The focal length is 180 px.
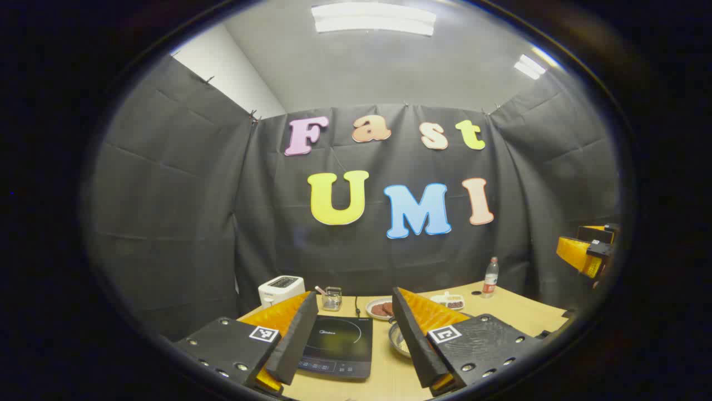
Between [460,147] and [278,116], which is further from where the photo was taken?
[278,116]

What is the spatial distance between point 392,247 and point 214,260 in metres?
1.03

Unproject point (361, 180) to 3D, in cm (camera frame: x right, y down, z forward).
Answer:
(3.1, -15.5, 100.4)

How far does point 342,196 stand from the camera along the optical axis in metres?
1.00

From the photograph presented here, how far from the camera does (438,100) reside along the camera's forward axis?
6.723ft

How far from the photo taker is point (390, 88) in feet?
6.59

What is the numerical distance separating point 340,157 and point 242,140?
0.81 m

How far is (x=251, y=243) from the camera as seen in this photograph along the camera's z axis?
3.103ft

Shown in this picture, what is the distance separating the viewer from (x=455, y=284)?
86.6 cm

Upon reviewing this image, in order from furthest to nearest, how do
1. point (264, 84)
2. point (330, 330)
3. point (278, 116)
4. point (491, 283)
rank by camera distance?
point (264, 84) → point (278, 116) → point (491, 283) → point (330, 330)

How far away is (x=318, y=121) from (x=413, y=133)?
0.67 metres

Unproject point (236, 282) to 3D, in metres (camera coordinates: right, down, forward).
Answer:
(-0.803, 0.590, 0.883)

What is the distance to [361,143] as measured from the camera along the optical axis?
106.8 centimetres

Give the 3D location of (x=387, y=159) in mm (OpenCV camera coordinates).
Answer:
(188, -314, 1036)

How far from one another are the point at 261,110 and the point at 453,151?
7.528 feet

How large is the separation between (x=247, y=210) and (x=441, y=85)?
110.47 inches

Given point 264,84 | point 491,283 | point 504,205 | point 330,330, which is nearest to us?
point 330,330

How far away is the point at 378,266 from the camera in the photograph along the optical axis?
928mm

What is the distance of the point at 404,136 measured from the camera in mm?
1065

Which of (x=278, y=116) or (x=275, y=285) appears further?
(x=278, y=116)

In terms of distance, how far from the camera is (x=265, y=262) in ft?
3.07

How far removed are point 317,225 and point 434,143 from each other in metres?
0.95

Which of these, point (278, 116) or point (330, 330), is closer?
point (330, 330)
